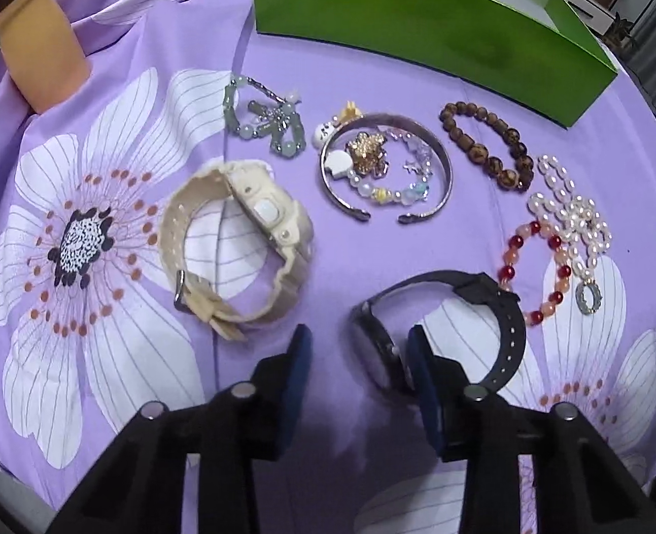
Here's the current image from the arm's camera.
Input: Range to the black watch at (460, 317)? No need to be exact. Reply in plain English.
Output: The black watch at (460, 317) is at a depth of 5 inches.
Input: Check: the open green box at (429, 33) nearer than 10 inches to camera? Return a boolean.
Output: true
Input: Work out how far the cream watch at (237, 241) is from the camera's viewpoint. No need to be exact. Reply in plain English.
Output: The photo places the cream watch at (237, 241) at a depth of 6 inches.
Input: Depth of the purple flowered cloth at (120, 363) from the viewer? No need to be exact. Reply in plain English.
Output: The range from the camera to the purple flowered cloth at (120, 363) is 5 inches.
Input: What's the camera's distance to the spot at pixel (226, 268)? No need to be exact. Reply in plain English.
Output: Measured from the camera, the spot at pixel (226, 268) is 5 inches away.
Input: So is the spot at pixel (396, 78) further from the camera than 20 inches, would you say? Return a boolean.
Output: false
Input: Tell me how far into the scene the spot at pixel (384, 154) sits, measured from the camera. No need to be exact. Reply in plain English.
Output: The spot at pixel (384, 154) sits 6 inches from the camera.
